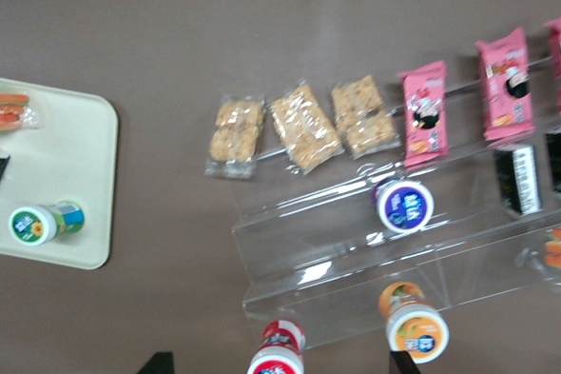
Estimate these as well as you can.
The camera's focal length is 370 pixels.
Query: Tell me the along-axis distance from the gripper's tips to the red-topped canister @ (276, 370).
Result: 7.3 in
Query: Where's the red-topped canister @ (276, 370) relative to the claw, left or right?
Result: left
